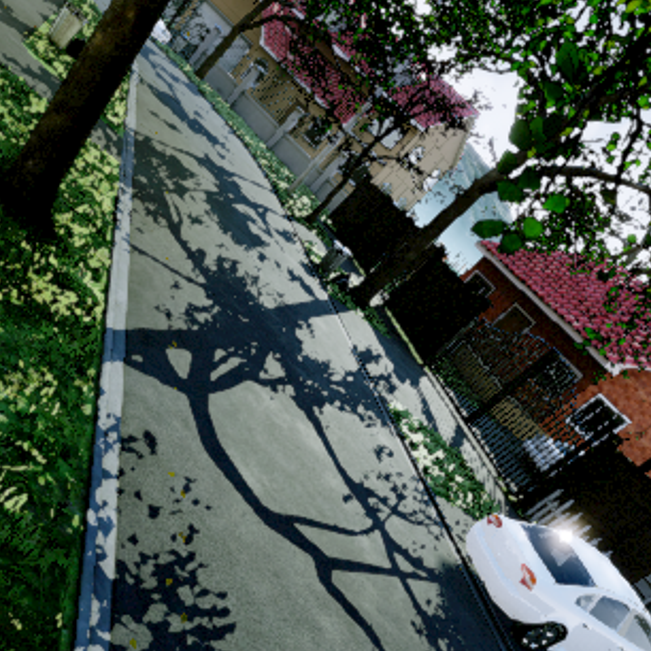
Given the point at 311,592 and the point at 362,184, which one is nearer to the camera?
the point at 311,592

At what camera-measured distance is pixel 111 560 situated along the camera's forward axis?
15.7ft

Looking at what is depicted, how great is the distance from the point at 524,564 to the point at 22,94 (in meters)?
11.1

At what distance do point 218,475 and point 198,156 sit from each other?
1564 centimetres

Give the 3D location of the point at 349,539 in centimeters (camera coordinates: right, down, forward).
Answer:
(27, 268, 843)

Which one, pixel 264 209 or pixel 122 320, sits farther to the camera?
pixel 264 209

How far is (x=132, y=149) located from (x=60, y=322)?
9.61 m

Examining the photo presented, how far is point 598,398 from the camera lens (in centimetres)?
2512

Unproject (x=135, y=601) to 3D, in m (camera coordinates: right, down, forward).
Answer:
(-1.40, 2.04, 4.65)

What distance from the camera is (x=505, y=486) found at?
17.2 m

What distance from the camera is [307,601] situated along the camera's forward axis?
6530 millimetres

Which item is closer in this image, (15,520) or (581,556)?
(15,520)

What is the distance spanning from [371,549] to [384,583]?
560 mm

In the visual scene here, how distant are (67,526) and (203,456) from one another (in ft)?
8.27

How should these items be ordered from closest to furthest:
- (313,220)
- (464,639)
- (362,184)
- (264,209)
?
(464,639)
(264,209)
(313,220)
(362,184)

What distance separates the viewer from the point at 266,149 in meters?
37.2

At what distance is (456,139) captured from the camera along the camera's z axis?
2077 inches

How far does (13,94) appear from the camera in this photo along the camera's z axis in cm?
1105

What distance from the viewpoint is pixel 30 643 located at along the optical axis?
3.57m

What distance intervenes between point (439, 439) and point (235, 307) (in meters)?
6.38

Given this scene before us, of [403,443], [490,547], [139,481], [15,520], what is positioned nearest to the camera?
[15,520]

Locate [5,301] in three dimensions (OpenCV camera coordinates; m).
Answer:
(-3.08, -0.25, 6.17)

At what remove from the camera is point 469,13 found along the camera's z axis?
586 inches
